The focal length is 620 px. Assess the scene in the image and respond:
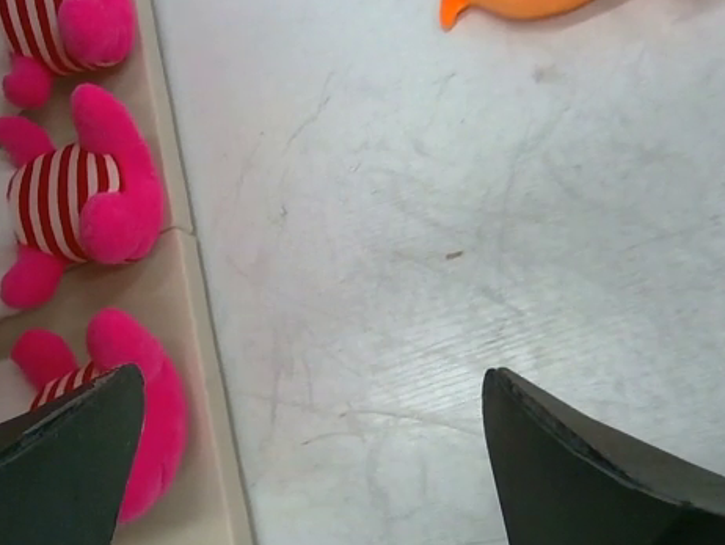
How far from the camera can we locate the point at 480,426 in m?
0.363

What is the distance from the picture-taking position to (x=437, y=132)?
16.35 inches

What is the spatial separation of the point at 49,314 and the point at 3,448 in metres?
0.383

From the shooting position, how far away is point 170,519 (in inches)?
14.58

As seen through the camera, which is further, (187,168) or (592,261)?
(187,168)

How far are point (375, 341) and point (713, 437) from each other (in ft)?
0.638

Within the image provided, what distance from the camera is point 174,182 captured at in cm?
44.0

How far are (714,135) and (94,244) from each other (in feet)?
1.192

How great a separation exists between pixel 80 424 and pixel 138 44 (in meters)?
0.424

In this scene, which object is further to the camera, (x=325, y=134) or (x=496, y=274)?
(x=325, y=134)

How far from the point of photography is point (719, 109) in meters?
0.370

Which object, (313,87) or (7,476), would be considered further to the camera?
(313,87)

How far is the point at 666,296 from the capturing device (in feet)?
1.158

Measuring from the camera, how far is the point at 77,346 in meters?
0.419

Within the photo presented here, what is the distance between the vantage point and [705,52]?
0.380m

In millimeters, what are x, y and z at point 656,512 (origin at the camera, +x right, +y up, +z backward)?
(33, -27, -69)

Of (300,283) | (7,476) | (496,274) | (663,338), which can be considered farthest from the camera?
(300,283)

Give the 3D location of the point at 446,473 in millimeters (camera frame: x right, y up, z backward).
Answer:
(50, -119, -362)

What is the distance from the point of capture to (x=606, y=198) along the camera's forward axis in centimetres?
37.5

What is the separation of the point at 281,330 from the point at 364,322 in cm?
5.8

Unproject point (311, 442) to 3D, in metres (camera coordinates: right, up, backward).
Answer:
(-0.033, -0.108, -0.388)

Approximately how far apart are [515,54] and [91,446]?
14.89 inches

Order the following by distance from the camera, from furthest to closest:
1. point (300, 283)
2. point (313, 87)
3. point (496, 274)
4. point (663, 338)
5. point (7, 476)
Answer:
point (313, 87), point (300, 283), point (496, 274), point (663, 338), point (7, 476)
